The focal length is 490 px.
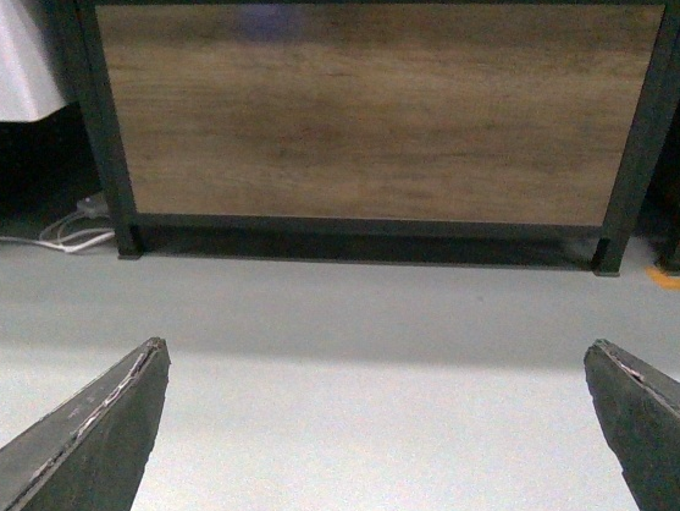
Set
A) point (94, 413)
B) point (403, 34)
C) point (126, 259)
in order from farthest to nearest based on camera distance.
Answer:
point (126, 259), point (403, 34), point (94, 413)

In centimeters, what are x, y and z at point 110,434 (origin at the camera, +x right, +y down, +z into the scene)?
(-3.7, 2.9, 7.7)

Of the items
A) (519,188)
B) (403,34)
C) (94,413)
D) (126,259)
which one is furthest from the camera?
(126,259)

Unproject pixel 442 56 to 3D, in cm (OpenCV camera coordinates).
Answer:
(17.4, -33.7, 82.0)

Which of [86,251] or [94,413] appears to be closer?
[94,413]

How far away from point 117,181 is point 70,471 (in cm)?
105.5

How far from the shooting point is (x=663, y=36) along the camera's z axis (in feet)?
2.636

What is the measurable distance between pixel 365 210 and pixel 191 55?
437 millimetres

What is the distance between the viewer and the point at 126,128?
0.938 m

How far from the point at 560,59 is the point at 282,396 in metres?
0.723

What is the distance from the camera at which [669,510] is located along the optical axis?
0.264 ft

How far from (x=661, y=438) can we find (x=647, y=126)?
3.221ft

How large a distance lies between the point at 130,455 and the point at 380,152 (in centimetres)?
87.6

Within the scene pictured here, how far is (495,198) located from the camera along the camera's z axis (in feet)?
3.157

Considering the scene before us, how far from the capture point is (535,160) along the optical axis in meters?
0.913

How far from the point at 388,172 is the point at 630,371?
34.47 inches

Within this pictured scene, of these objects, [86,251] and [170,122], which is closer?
[170,122]

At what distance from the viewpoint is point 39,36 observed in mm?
886

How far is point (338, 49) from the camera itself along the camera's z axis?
2.702 feet

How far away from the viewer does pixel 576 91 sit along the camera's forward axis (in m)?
0.839

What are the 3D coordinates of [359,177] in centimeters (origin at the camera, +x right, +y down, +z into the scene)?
(3.8, -15.3, 95.5)

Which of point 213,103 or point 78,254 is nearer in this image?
point 213,103

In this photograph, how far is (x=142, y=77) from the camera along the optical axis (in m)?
0.874
